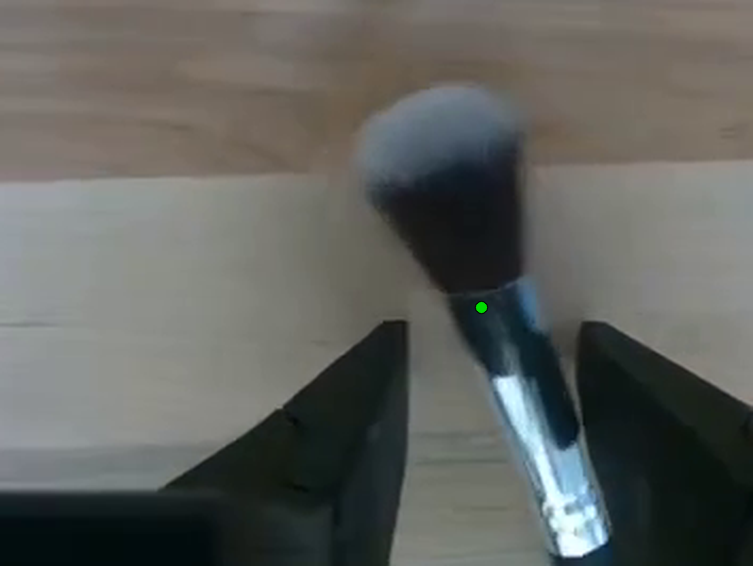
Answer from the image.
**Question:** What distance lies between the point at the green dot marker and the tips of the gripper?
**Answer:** Around 0.4 inches, I'd say.

